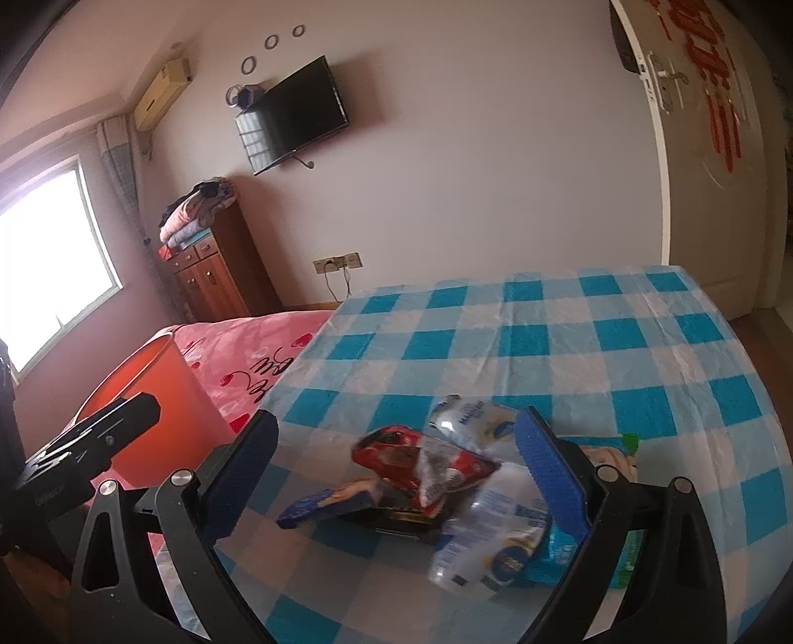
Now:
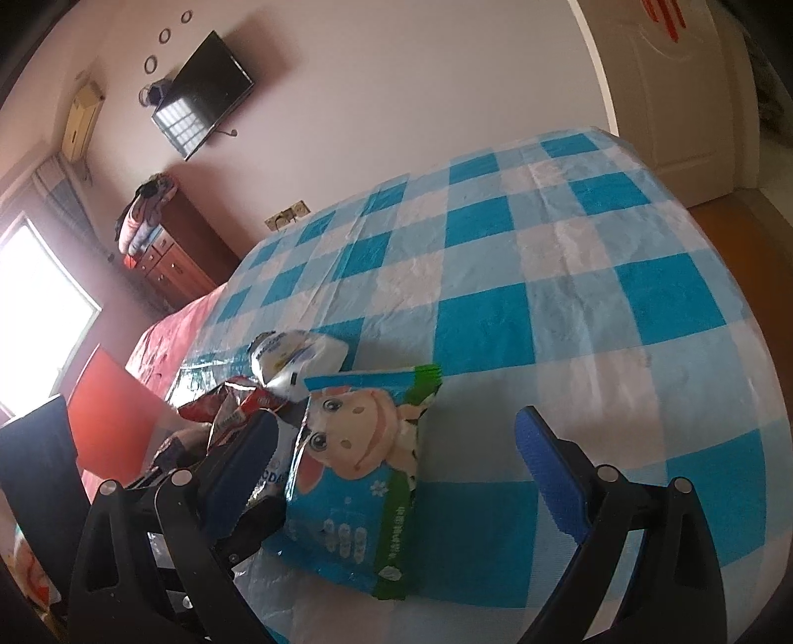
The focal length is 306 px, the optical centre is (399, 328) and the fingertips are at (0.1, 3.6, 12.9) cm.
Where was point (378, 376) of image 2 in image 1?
[600, 439]
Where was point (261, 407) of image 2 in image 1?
[476, 472]
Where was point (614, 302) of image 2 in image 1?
[710, 402]
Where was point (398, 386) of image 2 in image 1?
[620, 445]
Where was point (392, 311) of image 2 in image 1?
[575, 393]
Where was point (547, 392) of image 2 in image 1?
[685, 451]
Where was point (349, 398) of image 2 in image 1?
[594, 453]
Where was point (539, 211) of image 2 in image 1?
[660, 335]
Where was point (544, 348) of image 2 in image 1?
[680, 426]
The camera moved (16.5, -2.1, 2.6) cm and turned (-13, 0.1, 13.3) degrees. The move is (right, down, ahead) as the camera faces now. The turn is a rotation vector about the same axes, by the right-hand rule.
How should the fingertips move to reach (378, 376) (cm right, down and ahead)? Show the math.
In image 1: (600, 439)
Lens distortion: too large to triangulate
Depth ≈ 15.2 cm
Right of the camera = (x − centre x) × depth / focal length = (378 − 399) × 15.2 / 306 = -1.0 cm
Down from the camera = (y − centre y) × depth / focal length = (376 − 328) × 15.2 / 306 = 2.4 cm
From the fingertips = (right, down, depth) − fingertips = (-1.0, 2.4, 15.2) − (0.1, 3.6, 12.9) = (-1.1, -1.2, 2.3) cm
Between the fingers? no
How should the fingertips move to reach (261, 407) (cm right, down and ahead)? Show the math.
In image 1: (476, 472)
Lens distortion: too large to triangulate
Depth ≈ 18.7 cm
Right of the camera ≈ -9.4 cm
Down from the camera ≈ 5.4 cm
From the fingertips = (right, down, depth) − fingertips = (-9.4, 5.4, 18.7) − (0.1, 3.6, 12.9) = (-9.5, 1.8, 5.8) cm
Between the fingers? no
